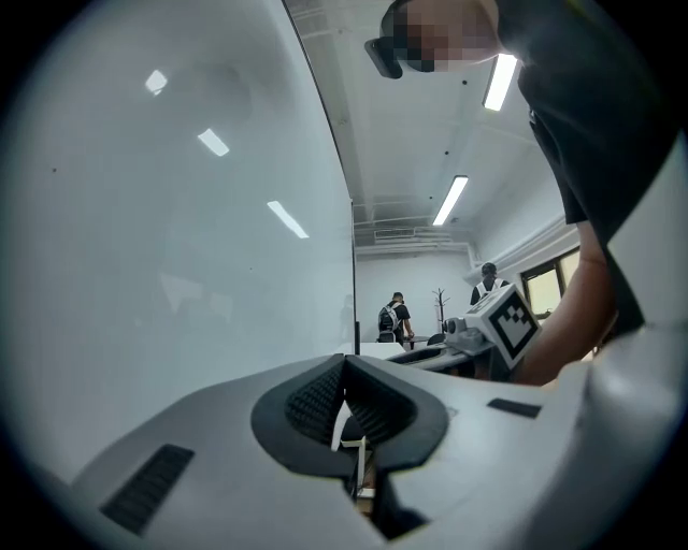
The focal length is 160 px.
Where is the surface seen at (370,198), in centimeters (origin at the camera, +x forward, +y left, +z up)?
(309.2, -54.3, 157.1)

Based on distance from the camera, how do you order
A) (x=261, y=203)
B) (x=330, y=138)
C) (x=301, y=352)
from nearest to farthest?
(x=261, y=203) → (x=301, y=352) → (x=330, y=138)

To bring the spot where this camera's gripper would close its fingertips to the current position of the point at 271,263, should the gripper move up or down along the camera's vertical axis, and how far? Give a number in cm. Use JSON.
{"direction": "up", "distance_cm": 6.6}

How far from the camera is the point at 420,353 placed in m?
0.20

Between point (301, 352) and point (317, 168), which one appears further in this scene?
point (317, 168)

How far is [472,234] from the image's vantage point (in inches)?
142.79

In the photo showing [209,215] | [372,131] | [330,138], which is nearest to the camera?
[209,215]

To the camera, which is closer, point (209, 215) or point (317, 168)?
point (209, 215)

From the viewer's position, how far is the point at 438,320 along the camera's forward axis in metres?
3.48

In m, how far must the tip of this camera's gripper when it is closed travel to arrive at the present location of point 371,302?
3.90

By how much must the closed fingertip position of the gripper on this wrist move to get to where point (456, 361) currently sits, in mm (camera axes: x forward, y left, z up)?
(26, -108, -36)

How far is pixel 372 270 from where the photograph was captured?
13.713 ft

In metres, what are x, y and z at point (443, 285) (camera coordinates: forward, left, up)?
(3.733, -2.534, -0.258)

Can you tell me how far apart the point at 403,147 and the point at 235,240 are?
9.389 feet

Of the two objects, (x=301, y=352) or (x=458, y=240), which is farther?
(x=458, y=240)

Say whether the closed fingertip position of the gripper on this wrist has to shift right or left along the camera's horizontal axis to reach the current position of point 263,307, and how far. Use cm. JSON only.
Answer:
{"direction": "left", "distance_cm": 8.7}

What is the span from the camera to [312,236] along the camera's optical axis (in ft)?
0.92

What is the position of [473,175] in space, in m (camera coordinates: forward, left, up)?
(2.153, -2.313, 1.778)

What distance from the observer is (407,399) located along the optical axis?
0.197 feet

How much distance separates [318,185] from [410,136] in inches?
100.35

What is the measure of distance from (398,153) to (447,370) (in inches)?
114.05

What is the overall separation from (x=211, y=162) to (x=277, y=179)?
9.6 centimetres

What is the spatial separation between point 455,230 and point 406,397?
4.75 metres

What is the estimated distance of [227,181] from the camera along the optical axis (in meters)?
0.10

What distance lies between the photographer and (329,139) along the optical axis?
410mm

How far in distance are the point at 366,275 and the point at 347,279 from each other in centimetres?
364.0

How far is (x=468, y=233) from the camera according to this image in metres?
3.64
